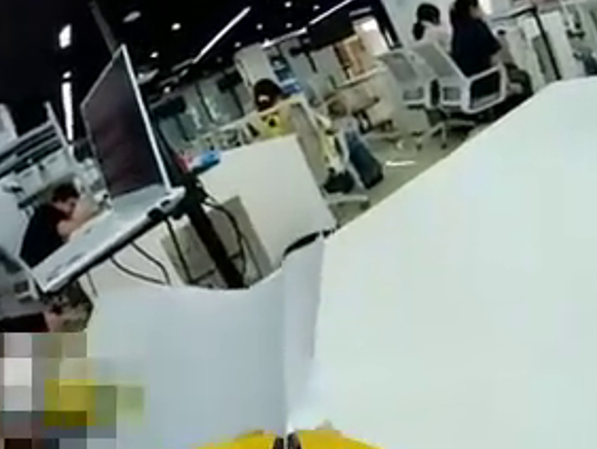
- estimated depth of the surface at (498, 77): 2.72 m
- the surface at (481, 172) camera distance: 0.62 m
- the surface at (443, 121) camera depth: 3.52 m
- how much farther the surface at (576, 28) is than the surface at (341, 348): 3.70 m
